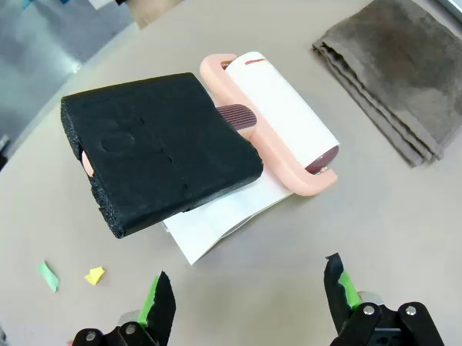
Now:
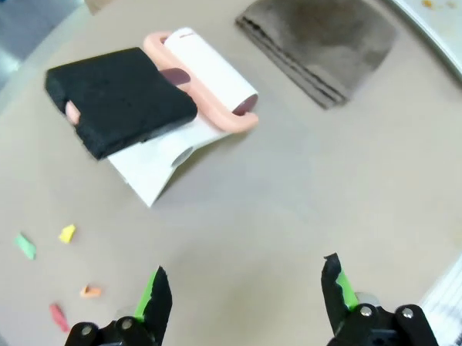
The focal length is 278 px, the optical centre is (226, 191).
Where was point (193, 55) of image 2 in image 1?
[262, 88]
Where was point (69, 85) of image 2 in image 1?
[85, 125]
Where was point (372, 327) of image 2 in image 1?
on the gripper
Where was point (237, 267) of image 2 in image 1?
[283, 345]
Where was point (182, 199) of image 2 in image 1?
[231, 260]
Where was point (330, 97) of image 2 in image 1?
[419, 152]
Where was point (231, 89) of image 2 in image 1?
[307, 138]
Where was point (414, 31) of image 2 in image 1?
out of view
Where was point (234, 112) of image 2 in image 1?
[308, 168]
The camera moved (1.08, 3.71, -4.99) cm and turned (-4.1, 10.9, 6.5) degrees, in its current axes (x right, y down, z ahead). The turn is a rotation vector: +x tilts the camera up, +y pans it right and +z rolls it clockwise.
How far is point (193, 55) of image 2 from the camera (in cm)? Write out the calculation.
In image 1: (262, 88)
Lens distortion: too large to triangulate
Estimated depth: about 23.4 cm
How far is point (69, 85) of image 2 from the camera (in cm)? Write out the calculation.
In image 1: (85, 125)
Lens distortion: too large to triangulate
Estimated depth: about 15.0 cm
